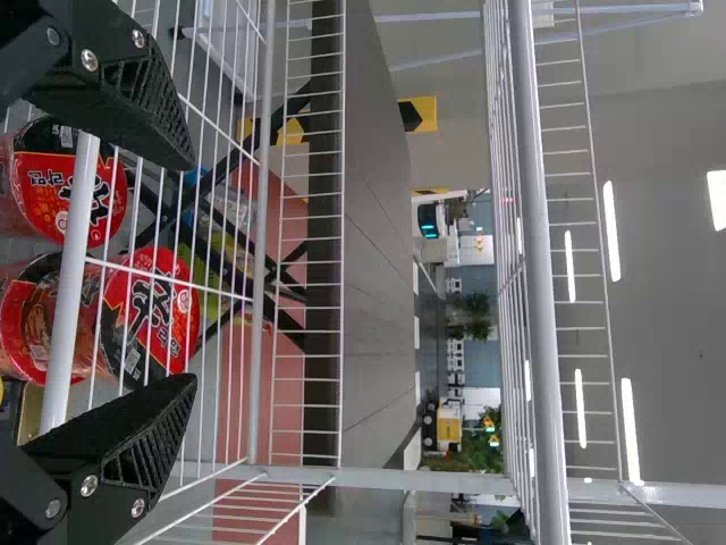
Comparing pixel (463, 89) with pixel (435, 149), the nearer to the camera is pixel (463, 89).
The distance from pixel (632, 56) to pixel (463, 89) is 1.8 ft.
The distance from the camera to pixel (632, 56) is 4.8 ft.
